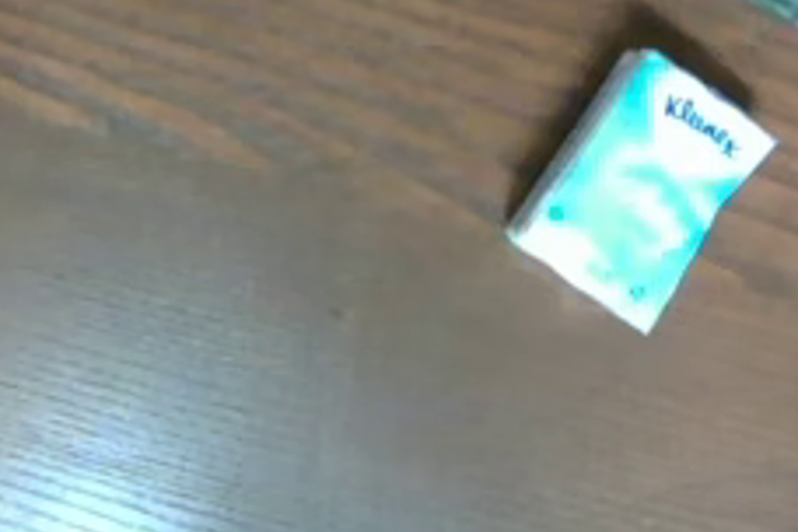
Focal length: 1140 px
Holding the camera still, in which sideways direction must the mint wipes pack be moved to be centred in the image? left
Is the mint wipes pack too wide to grasp if the fingers open to 8 cm? Write 1 for yes and 0 for no. 0
